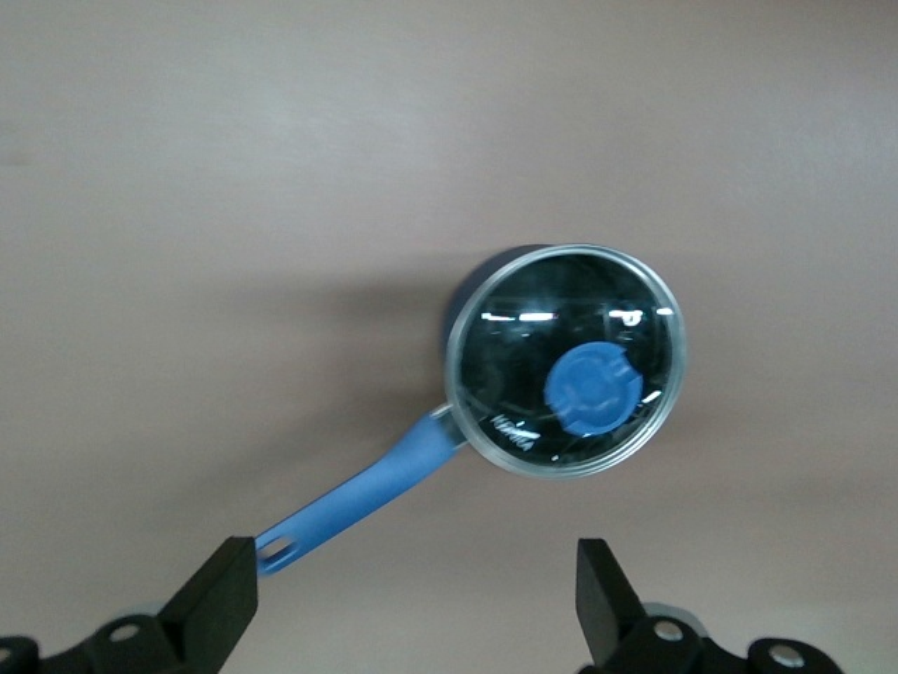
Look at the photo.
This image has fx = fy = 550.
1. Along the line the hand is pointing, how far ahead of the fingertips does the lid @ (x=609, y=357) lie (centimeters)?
17.1
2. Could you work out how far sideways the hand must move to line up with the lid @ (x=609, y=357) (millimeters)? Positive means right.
105
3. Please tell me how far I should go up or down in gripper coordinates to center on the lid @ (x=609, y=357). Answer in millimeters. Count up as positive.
39
